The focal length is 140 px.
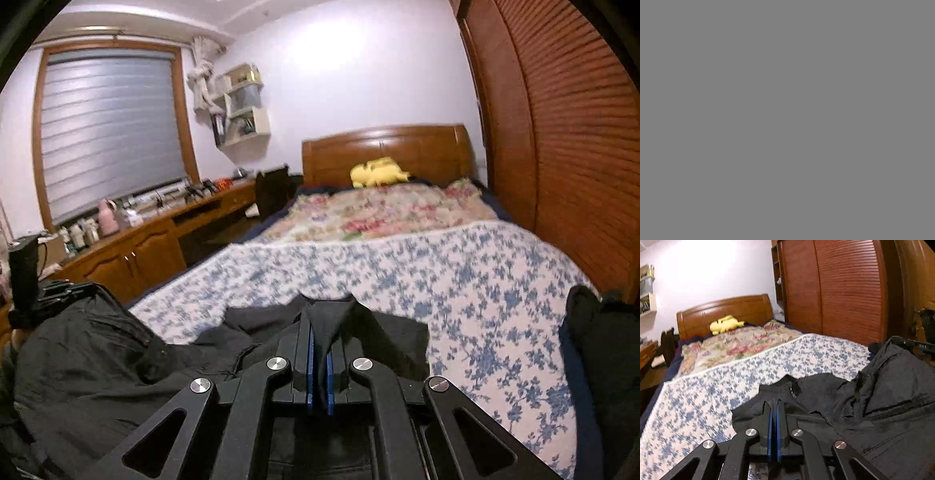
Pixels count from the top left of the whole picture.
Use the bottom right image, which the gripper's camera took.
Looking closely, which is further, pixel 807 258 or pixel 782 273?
pixel 782 273

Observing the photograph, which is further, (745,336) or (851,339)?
(745,336)

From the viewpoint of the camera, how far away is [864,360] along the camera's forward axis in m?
0.740

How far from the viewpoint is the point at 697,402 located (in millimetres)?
497

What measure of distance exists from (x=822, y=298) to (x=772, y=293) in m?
1.136

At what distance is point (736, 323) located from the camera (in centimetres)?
175.0

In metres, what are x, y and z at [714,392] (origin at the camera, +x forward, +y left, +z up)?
(0.575, 0.346, -0.149)

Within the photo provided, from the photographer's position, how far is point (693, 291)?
1419 millimetres

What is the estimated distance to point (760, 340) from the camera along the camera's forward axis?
135.6cm

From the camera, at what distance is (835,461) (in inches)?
2.19

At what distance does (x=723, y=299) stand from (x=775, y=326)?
87.2 cm

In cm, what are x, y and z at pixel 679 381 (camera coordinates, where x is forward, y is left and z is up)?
(68.3, 69.3, -12.3)

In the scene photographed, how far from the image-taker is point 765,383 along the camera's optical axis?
2.082 feet

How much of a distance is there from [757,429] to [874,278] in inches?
43.54

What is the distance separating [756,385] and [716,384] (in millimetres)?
222

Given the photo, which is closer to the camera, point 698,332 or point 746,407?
point 746,407

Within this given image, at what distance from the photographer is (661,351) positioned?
118.5 centimetres

